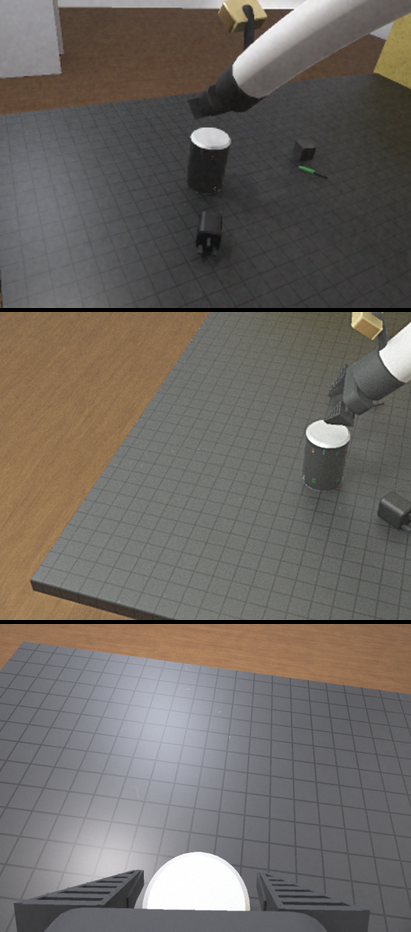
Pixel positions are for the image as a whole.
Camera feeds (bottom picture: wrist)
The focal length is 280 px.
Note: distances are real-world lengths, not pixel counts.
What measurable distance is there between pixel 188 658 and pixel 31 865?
1.503 m

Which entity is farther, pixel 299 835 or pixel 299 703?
pixel 299 703

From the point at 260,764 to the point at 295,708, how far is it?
0.425ft

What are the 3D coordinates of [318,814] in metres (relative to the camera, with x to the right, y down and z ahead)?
(0.143, 0.047, 0.348)

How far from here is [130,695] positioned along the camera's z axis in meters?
0.444

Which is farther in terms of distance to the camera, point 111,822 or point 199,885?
point 111,822

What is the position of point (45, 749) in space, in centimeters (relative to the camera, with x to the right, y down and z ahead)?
(-21.4, -3.8, 38.5)

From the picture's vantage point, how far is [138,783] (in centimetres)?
36.3

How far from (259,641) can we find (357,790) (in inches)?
62.67

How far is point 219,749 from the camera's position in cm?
39.5

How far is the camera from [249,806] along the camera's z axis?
35.1 cm

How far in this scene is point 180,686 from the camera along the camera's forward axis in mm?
459

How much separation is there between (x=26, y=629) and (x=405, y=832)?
6.763 ft

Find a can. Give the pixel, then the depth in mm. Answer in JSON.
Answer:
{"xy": [197, 885], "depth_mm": 197}

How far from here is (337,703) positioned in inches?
17.83

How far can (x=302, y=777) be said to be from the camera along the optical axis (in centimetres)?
37.6

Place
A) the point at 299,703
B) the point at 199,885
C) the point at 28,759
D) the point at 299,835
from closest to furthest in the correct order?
the point at 199,885 < the point at 299,835 < the point at 28,759 < the point at 299,703

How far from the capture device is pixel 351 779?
0.377 metres
